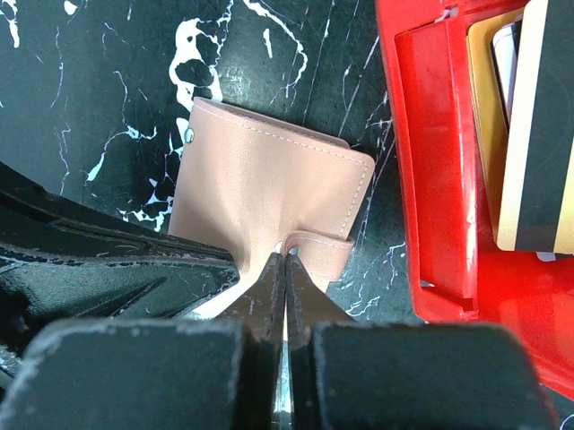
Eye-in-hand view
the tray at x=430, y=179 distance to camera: 12 centimeters
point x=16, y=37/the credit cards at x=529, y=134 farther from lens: Point x=16, y=37
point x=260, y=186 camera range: 15 centimeters
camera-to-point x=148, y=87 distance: 16 centimeters
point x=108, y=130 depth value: 17 centimeters
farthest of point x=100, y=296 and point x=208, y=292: Point x=208, y=292
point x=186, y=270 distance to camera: 14 centimeters
